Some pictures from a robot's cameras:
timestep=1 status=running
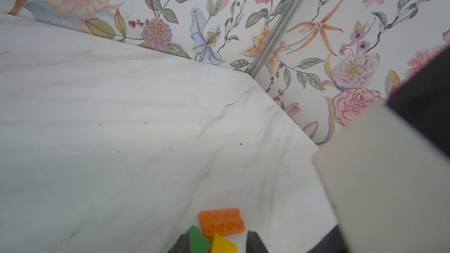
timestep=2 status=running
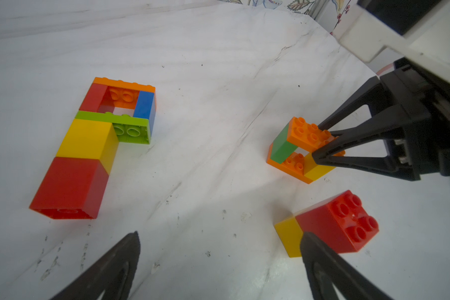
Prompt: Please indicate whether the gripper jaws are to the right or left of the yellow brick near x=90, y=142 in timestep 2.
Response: right

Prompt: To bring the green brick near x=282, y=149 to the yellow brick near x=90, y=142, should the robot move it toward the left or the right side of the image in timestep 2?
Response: left

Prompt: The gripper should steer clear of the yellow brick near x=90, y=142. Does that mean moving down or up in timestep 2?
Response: down

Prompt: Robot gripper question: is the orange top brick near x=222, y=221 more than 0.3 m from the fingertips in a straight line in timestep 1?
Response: no

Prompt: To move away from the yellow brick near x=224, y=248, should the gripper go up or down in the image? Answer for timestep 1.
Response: up

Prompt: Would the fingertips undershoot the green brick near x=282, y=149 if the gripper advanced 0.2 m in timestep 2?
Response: no

